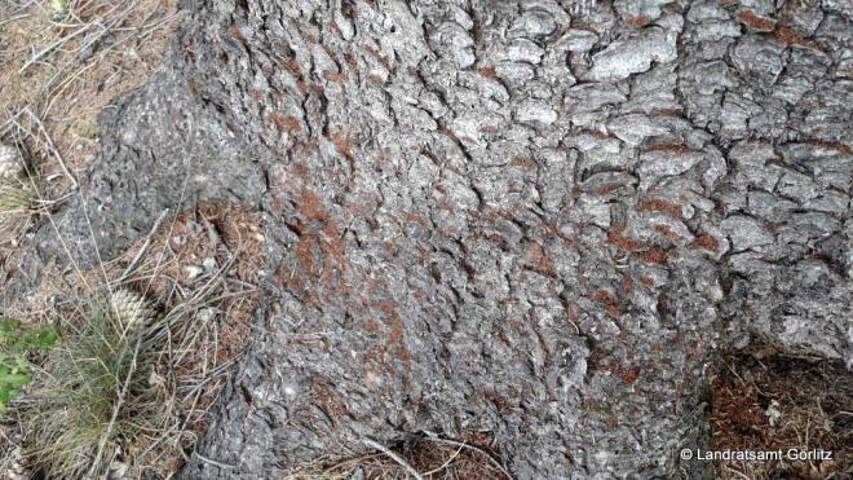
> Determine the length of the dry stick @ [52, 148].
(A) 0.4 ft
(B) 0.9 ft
A
